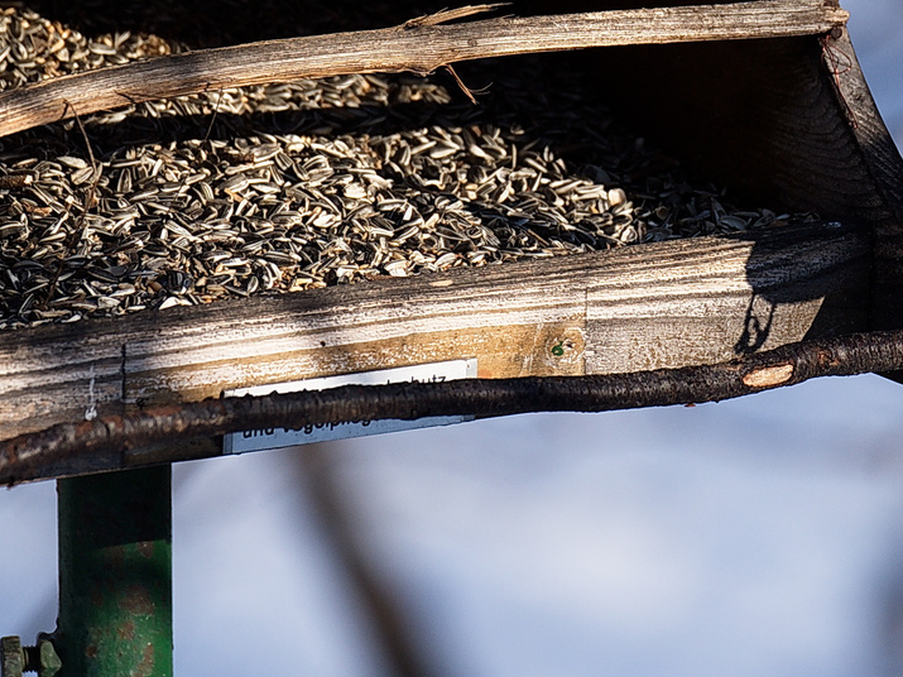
longest extent of the white label on feeder (m): 0.088
camera-to-sunflower seed pile distance (m): 0.948
the white label on feeder located at (356, 426) → the sunflower seed pile located at (207, 179) length (m): 0.166
